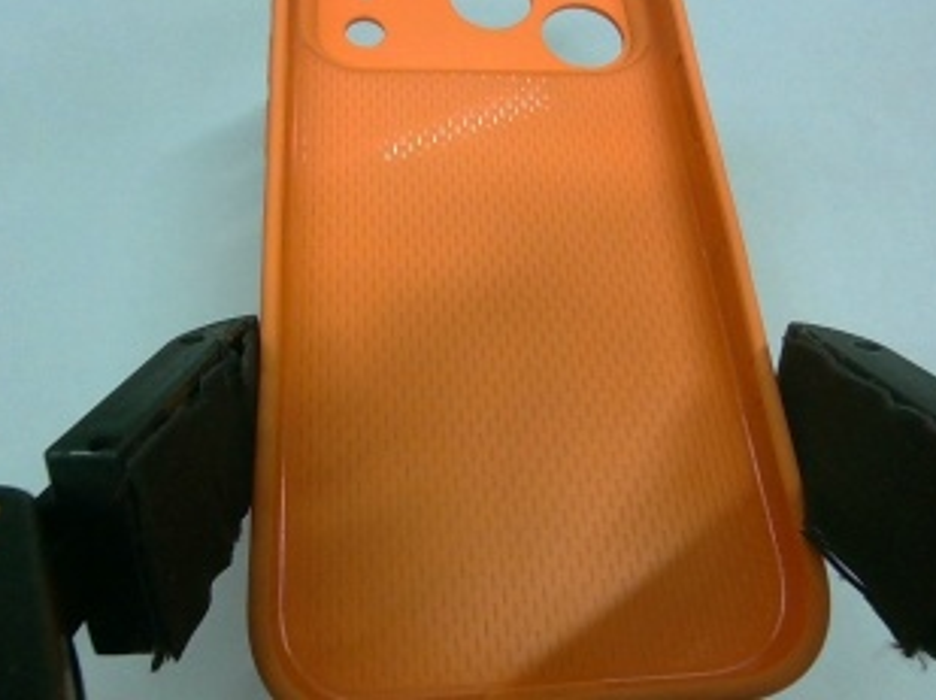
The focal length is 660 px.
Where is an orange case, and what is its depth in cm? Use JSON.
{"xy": [525, 519], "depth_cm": 8.9}
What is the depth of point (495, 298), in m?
0.100
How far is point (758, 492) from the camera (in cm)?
9.1
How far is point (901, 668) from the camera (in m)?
0.129
